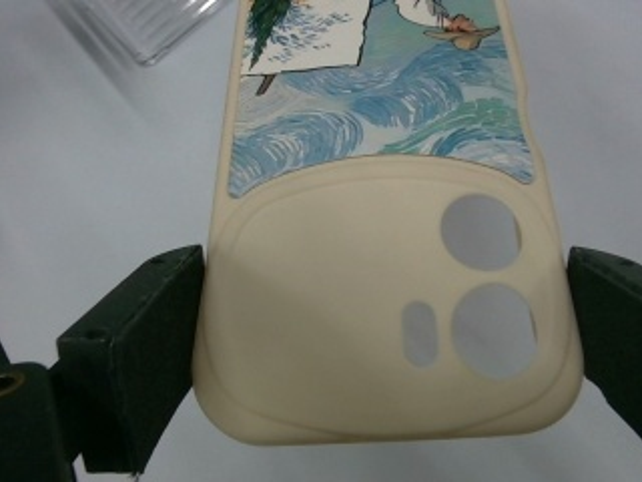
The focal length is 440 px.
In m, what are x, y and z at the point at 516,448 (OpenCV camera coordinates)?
(0.073, 0.078, 0.159)

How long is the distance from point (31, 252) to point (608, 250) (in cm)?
27.7

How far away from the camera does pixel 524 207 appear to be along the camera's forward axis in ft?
0.271

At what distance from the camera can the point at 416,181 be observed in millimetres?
83

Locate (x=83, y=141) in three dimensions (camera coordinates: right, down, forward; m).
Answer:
(-0.132, -0.055, 0.249)

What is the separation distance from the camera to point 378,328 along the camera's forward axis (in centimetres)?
7.6

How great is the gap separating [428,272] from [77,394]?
2.26 inches

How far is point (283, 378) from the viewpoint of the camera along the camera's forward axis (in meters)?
0.079

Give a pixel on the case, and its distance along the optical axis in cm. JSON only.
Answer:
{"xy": [372, 302], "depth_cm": 7.7}

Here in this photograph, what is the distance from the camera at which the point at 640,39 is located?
19.2 centimetres

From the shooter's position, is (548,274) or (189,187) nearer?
(548,274)

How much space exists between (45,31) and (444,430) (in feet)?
1.082

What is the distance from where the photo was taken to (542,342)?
0.255ft

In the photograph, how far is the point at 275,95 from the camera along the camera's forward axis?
9.9 cm

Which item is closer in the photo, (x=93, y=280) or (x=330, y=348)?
(x=330, y=348)

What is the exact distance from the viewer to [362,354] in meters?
0.076

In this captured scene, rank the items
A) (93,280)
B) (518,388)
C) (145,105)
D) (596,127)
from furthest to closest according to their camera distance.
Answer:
(145,105) > (93,280) > (596,127) > (518,388)

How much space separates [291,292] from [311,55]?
58mm
